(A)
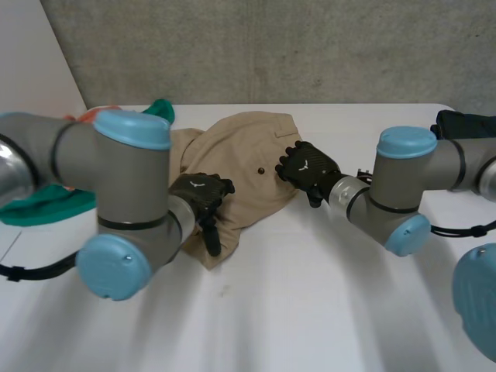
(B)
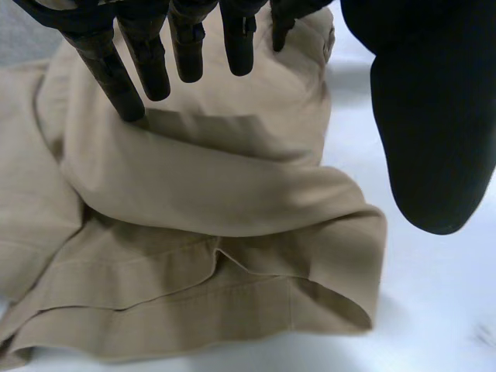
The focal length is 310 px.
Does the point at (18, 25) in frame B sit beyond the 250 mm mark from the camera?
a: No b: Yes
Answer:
b
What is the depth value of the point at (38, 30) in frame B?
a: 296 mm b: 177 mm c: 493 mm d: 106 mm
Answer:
c
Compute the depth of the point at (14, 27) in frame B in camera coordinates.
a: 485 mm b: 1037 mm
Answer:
a
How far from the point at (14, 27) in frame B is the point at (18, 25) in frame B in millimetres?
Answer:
8 mm
